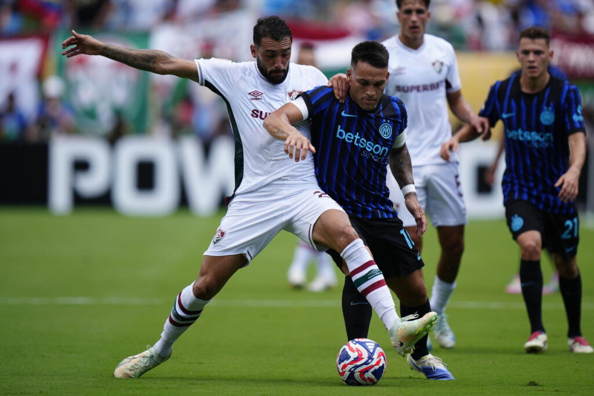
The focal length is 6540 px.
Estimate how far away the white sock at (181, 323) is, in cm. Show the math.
Endpoints: (194, 282), (161, 355)
Physical size ≈ 37.3 cm
Apparent size = √((194 - 161)² + (355 - 282)²) = 80 px
Distance from the camera = focal length × physical size / apparent size = 6540 × 37.3 / 80 = 3049.3 cm
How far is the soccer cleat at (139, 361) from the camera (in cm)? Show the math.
Endpoints: (118, 378), (170, 350)
Physical size ≈ 27.5 cm
Apparent size = √((170 - 118)² + (378 - 350)²) = 59 px
Distance from the camera = focal length × physical size / apparent size = 6540 × 27.5 / 59 = 3048.3 cm
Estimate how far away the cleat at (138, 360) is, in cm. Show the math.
Endpoints: (118, 378), (170, 351)
Physical size ≈ 27.5 cm
Apparent size = √((170 - 118)² + (378 - 351)²) = 59 px
Distance from the camera = focal length × physical size / apparent size = 6540 × 27.5 / 59 = 3048.3 cm
